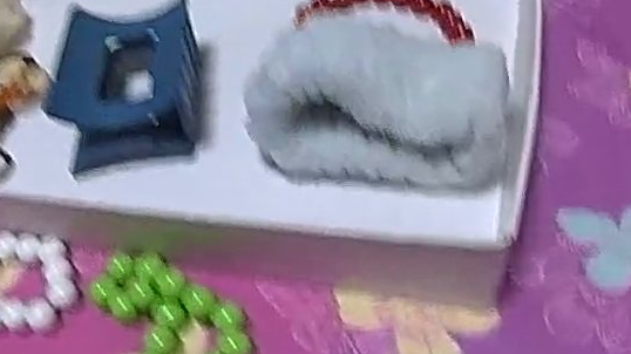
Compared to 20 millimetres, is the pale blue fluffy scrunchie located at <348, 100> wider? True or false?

True.

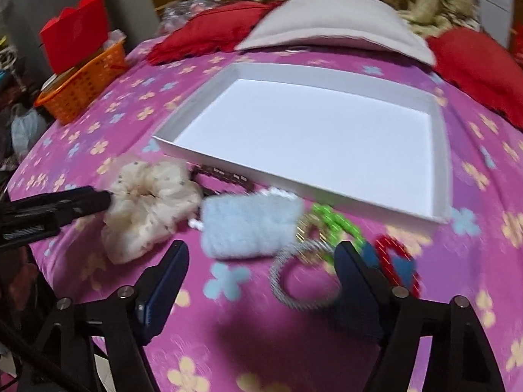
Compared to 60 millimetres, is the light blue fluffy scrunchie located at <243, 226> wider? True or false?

False.

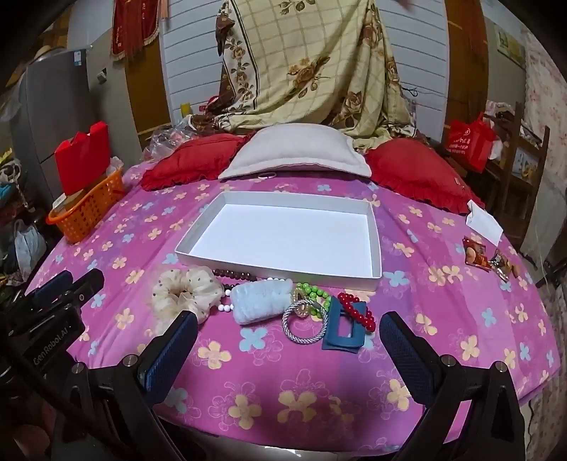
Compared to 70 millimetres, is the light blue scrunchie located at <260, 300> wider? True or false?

False.

